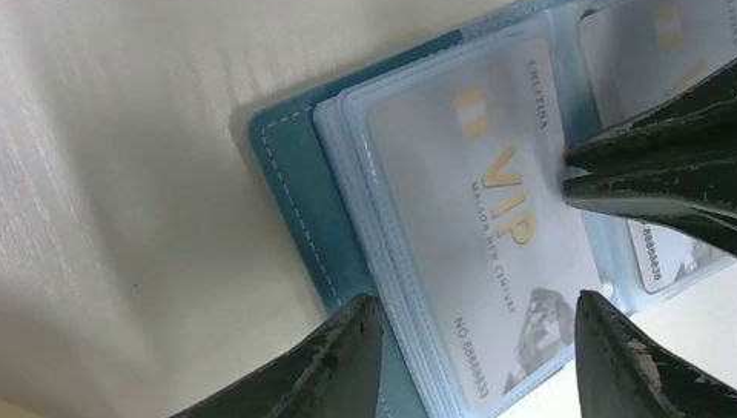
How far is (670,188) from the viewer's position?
0.446ft

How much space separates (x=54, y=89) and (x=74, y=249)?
0.102ft

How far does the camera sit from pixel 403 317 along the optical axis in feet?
0.53

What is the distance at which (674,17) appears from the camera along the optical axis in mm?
176

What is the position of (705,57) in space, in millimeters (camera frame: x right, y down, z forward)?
(100, -45, 184)

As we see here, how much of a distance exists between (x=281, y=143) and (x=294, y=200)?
0.042ft

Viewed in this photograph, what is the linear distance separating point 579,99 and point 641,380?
0.328 feet

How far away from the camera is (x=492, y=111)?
0.16 meters

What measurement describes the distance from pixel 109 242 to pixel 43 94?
3.0cm

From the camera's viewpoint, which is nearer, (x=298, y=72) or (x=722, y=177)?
(x=722, y=177)

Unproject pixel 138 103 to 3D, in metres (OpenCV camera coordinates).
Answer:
(-0.045, -0.021, 0.142)

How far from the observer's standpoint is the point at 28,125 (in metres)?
0.14

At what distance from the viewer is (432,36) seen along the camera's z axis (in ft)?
0.54

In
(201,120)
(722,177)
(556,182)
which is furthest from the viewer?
(556,182)

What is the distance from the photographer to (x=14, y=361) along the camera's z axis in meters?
0.14

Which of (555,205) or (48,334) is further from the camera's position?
(555,205)

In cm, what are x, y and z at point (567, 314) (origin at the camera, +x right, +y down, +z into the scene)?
(5.6, 3.0, 18.2)

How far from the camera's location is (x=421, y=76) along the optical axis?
0.507ft

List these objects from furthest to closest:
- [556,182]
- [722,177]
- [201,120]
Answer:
1. [556,182]
2. [201,120]
3. [722,177]

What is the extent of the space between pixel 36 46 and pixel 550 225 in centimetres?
12.1

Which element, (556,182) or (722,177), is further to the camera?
(556,182)

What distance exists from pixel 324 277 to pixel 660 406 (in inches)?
3.64

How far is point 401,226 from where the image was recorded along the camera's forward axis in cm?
15.7
